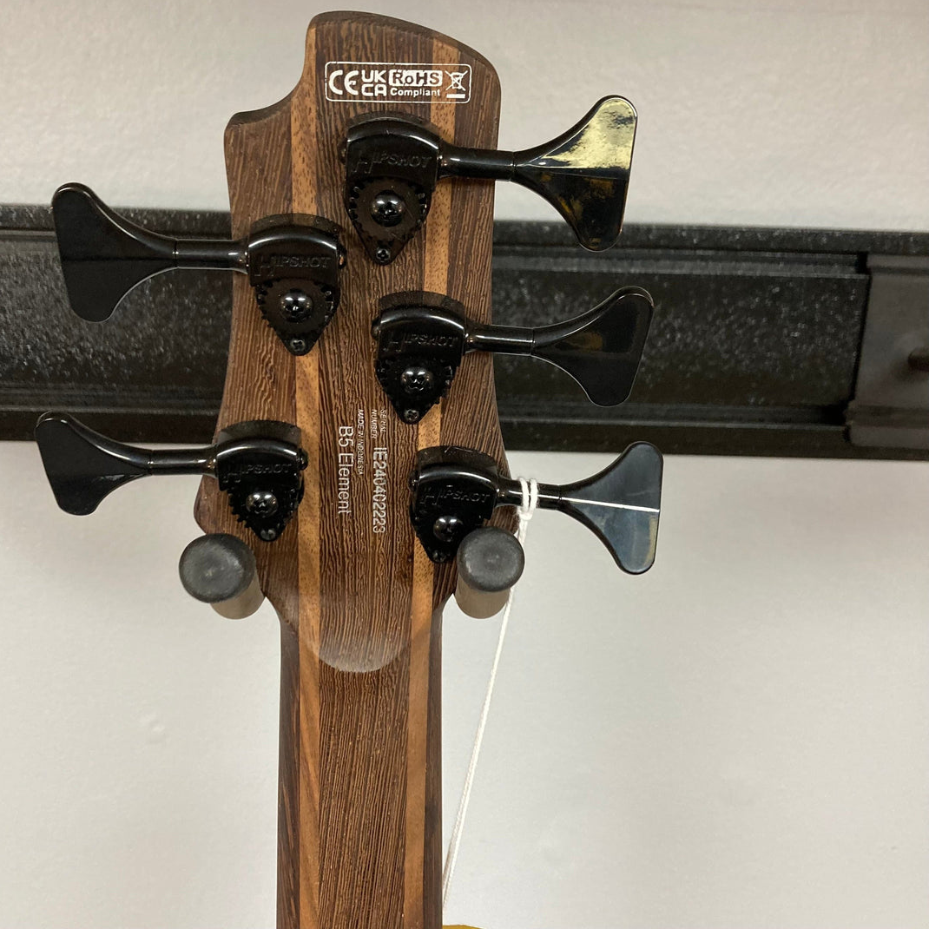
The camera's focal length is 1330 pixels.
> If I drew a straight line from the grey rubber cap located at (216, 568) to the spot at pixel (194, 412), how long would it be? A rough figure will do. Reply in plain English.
distance from the grey rubber cap located at (216, 568) to the spot at pixel (194, 412) is roughly 5 inches
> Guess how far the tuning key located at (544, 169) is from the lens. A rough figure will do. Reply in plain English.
The depth of the tuning key located at (544, 169) is 14 inches.
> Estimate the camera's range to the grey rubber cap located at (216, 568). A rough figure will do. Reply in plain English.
From the viewpoint of this photo, the grey rubber cap located at (216, 568) is 14 inches away.
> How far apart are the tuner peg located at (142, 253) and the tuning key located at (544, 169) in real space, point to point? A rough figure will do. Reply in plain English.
A string stretched from the tuner peg located at (142, 253) to the tuning key located at (544, 169) would measure 4 inches.
